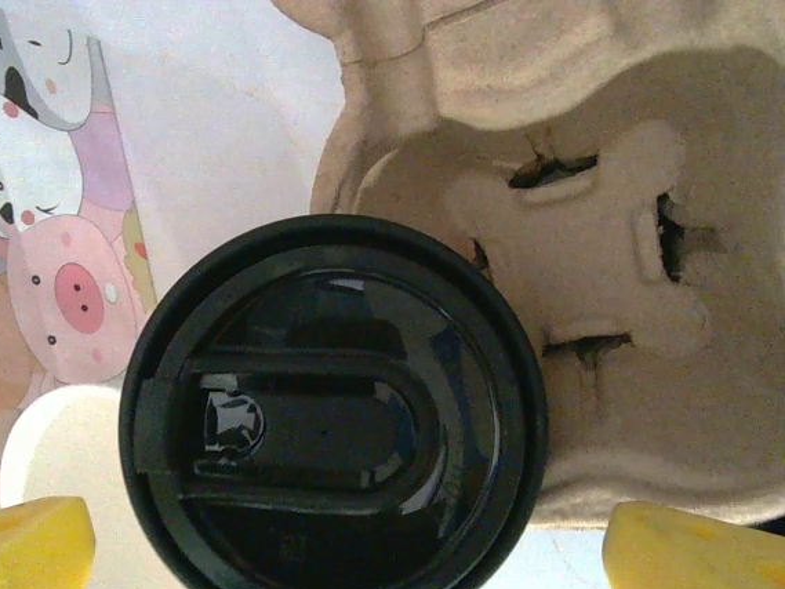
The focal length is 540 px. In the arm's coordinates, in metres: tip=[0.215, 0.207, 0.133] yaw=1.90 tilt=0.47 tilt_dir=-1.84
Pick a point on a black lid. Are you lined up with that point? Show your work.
Black lid: at (333, 462)
Spot straight below the gripper: (368, 498)
Error right in the picture ≈ -0.008 m
Error up in the picture ≈ 0.006 m
Picture right, in the arm's axes = (cos(yaw), sin(yaw)) = (cos(1.90), sin(1.90)) = (-0.323, 0.946)
Picture up, in the arm's axes = (-sin(yaw), cos(yaw)) = (-0.946, -0.323)
Move = error right × picture right + error up × picture up = -0.008 × (-0.323, 0.946) + 0.006 × (-0.946, -0.323) = (-0.003, -0.010) m
Target = tip + move = (0.215, 0.207) + (-0.003, -0.010) = (0.212, 0.197) m
Length of the move = √((-0.003)² + (-0.010)²) = 0.010 m
Lined up (within 0.02 m)? 0.010 < 0.02, so yes
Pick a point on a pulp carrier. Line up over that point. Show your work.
Pulp carrier: at (592, 248)
Spot straight below the gripper: (368, 498)
Error right in the picture ≈ 0.036 m
Error up in the picture ≈ 0.045 m
Picture right, in the arm's axes = (cos(yaw), sin(yaw)) = (cos(1.90), sin(1.90)) = (-0.323, 0.946)
Picture up, in the arm's axes = (-sin(yaw), cos(yaw)) = (-0.946, -0.323)
Move = error right × picture right + error up × picture up = 0.036 × (-0.323, 0.946) + 0.045 × (-0.946, -0.323) = (-0.054, 0.020) m
Target = tip + move = (0.215, 0.207) + (-0.054, 0.020) = (0.161, 0.227) m
Length of the move = √((-0.054)² + 0.020²) = 0.058 m
Lined up already (within 0.02 m)? 0.058 ≥ 0.02, so no
